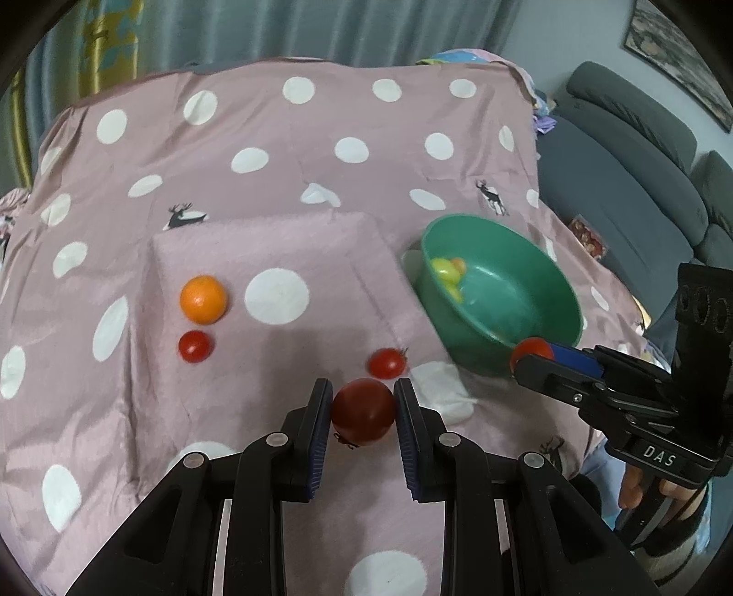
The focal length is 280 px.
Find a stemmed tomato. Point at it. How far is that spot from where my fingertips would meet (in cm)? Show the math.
Where the fingertips would meet: at (363, 386), depth: about 13.1 cm
Stemmed tomato: at (387, 362), depth: about 23.8 cm
Forward = object depth - fingertip depth = 23.8 - 13.1 = 10.7 cm
Right of the fingertips: about 2.0 cm
Down from the fingertips: about 0.8 cm
Total distance = sqrt(forward^2 + right^2 + down^2) = sqrt(10.7^2 + 2.0^2 + 0.8^2) = 10.9 cm
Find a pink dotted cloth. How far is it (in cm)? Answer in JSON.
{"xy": [275, 161], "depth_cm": 43.4}
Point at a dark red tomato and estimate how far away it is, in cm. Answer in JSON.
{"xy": [363, 411], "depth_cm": 10.4}
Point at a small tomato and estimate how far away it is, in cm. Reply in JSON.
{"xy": [196, 346], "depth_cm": 21.0}
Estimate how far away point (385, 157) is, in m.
0.51
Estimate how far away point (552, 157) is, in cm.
59.9
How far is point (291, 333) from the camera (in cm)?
26.2
